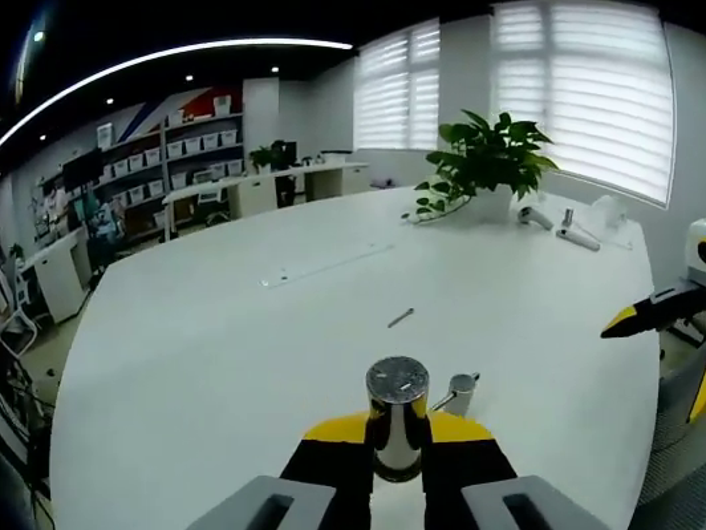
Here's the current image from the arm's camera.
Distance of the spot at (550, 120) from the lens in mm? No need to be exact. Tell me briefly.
About 1751 mm.

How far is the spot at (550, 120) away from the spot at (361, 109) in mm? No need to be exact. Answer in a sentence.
It comes to 2861 mm.

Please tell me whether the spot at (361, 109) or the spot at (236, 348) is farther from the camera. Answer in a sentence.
The spot at (361, 109) is further away.

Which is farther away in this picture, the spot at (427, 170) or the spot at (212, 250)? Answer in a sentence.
It's the spot at (427, 170).

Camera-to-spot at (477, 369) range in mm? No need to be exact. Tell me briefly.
Estimated at 268 mm.

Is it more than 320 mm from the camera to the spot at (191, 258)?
yes

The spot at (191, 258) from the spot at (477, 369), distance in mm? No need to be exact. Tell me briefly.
About 689 mm apart.

